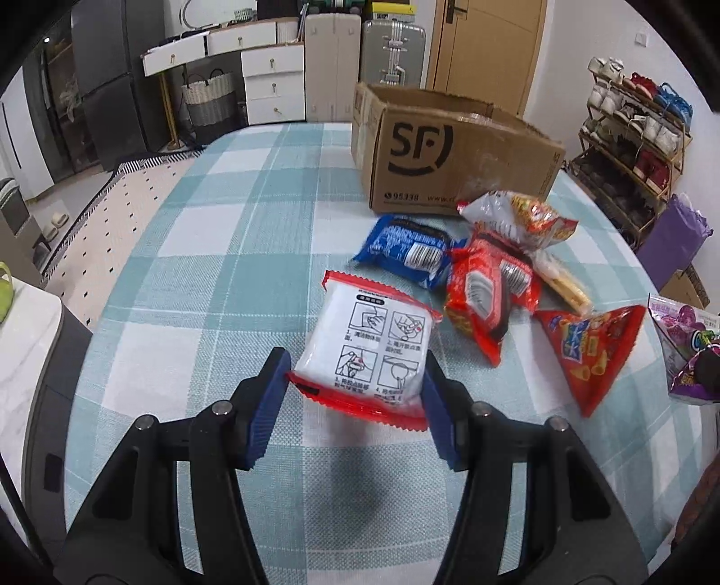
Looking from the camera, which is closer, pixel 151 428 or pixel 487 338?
pixel 151 428

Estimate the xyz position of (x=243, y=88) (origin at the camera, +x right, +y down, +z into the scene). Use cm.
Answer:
(-76.8, -139.5, 149.3)

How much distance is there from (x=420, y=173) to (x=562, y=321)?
198mm

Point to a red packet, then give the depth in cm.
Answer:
(488, 295), 18.6 cm

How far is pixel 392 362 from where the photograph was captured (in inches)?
4.27

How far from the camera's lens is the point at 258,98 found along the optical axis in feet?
4.759

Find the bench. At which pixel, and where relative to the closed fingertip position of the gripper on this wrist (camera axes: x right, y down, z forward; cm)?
(203, 252), offset (-15.3, -6.9, 12.5)

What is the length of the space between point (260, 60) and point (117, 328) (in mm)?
1813

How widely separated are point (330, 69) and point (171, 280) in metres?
1.716

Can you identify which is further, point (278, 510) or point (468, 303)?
point (468, 303)

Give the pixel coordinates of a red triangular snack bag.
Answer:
(590,347)

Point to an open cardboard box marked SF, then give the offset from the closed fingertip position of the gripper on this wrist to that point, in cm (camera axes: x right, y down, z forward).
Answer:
(450,158), offset (10.1, -16.4, 11.8)

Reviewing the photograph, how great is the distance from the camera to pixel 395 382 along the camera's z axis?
105 millimetres

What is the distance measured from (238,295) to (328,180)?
0.206m

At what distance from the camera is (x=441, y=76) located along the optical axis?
171.8 centimetres

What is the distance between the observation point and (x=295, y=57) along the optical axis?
49.15 inches

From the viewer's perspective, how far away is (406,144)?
0.781 feet

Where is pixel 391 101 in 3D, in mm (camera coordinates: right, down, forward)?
(61, -283, 358)

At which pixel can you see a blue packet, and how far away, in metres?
[407,252], 0.228 metres

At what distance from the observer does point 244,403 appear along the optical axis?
0.078 meters

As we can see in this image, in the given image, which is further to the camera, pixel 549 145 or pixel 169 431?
pixel 549 145

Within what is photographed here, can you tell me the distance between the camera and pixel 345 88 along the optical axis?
143.4 cm

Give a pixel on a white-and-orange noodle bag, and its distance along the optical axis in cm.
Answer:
(518, 216), 21.9 cm
